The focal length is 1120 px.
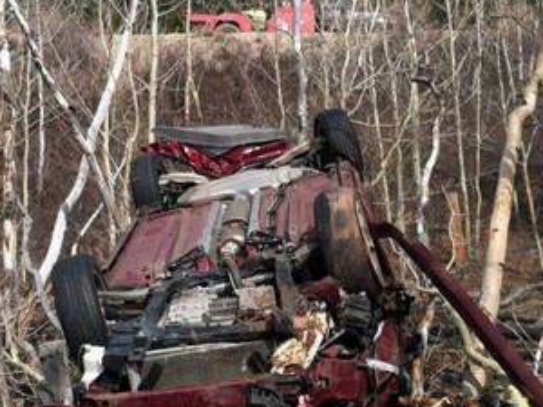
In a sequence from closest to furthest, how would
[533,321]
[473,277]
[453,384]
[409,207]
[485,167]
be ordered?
1. [453,384]
2. [533,321]
3. [473,277]
4. [409,207]
5. [485,167]

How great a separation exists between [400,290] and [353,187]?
3.37 ft

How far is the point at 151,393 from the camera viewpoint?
19.0 ft

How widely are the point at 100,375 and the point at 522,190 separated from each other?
27134 millimetres

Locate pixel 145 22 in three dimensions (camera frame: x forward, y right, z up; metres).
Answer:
(28.30, -3.16, 4.55)

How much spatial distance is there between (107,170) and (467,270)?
10080 millimetres

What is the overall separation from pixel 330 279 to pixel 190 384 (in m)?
1.23

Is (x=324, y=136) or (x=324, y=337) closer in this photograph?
(x=324, y=337)

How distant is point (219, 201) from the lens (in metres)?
8.19

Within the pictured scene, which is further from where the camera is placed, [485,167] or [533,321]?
[485,167]

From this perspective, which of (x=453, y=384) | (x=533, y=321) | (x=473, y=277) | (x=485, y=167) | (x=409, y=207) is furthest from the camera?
(x=485, y=167)

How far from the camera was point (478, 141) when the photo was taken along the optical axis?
813 inches

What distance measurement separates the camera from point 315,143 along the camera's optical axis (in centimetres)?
899

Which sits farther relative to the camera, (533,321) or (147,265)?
(533,321)

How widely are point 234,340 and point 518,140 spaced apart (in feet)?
7.68

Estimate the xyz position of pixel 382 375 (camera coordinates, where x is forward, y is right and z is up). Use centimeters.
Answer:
(653, 65, -101)

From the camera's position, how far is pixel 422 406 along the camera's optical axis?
6021mm

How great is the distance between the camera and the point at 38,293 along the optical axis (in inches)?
333

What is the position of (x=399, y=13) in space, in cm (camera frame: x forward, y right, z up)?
(2462, 279, 415)

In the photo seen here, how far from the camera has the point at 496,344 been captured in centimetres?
554

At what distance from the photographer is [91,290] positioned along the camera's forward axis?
6833 millimetres

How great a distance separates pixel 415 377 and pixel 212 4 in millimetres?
26810

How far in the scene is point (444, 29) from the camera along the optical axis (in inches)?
1031
